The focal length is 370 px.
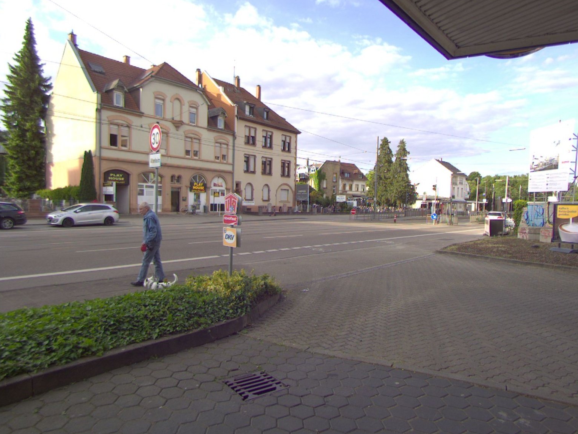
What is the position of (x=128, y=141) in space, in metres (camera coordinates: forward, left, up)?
(34.43, 14.95, 6.77)

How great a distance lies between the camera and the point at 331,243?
16457 mm

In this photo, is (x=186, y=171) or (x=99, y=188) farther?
(x=186, y=171)

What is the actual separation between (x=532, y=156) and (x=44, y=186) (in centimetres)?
4221

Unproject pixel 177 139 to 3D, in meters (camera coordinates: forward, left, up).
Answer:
(38.57, 11.59, 7.66)

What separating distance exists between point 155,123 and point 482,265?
29.8 feet

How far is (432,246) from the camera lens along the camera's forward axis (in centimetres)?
1481

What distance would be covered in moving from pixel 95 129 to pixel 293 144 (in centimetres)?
2775

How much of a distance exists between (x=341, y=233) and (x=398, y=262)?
995 cm

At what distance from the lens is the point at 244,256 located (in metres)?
12.2

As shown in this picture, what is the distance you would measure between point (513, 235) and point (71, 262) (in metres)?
18.9

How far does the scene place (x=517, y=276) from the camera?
8773mm

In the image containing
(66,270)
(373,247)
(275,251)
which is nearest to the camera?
(66,270)

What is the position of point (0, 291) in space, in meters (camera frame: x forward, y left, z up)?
(6.51, 5.14, -1.28)

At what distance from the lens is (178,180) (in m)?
39.1

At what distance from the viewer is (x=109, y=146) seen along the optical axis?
108 ft

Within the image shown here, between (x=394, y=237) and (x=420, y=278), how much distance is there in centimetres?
1156

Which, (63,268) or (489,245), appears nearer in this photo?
(63,268)

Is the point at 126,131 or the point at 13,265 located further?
the point at 126,131

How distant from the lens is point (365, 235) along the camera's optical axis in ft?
67.6

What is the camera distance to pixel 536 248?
12.5 meters

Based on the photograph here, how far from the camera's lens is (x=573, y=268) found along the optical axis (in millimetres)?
9314

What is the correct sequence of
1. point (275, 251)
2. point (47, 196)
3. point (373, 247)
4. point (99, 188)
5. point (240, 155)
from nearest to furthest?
point (275, 251), point (373, 247), point (99, 188), point (47, 196), point (240, 155)
